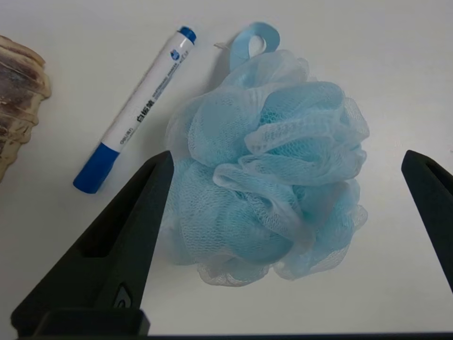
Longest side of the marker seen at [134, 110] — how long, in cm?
15.5
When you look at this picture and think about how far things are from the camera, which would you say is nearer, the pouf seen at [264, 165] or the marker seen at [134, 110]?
pouf
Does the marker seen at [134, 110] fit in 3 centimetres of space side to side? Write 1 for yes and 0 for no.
1
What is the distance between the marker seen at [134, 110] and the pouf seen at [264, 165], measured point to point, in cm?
15.2
